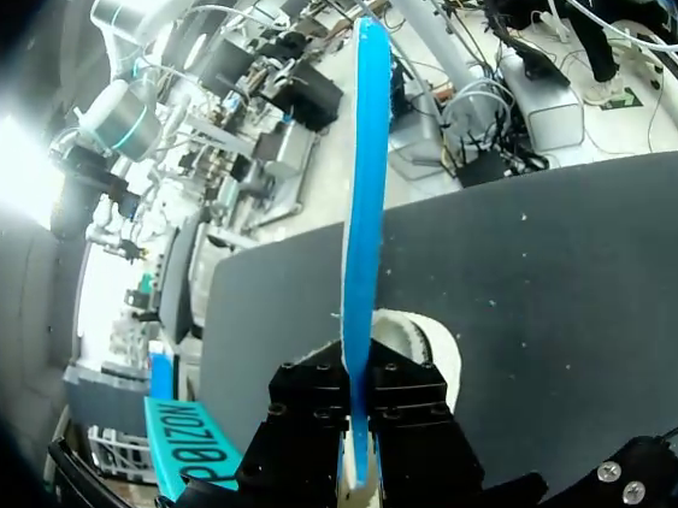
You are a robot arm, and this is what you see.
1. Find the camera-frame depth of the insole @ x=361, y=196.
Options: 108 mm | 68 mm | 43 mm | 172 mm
68 mm
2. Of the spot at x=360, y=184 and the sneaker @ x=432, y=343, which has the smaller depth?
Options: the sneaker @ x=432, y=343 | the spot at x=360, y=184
the spot at x=360, y=184
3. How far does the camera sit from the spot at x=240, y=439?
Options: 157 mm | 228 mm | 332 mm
332 mm
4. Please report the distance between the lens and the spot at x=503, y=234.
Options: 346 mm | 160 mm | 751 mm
160 mm
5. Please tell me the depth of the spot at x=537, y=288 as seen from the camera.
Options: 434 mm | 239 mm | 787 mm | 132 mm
132 mm
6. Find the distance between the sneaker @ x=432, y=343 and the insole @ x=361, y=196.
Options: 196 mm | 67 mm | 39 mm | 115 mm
115 mm
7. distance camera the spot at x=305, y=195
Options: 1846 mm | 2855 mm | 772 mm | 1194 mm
1846 mm
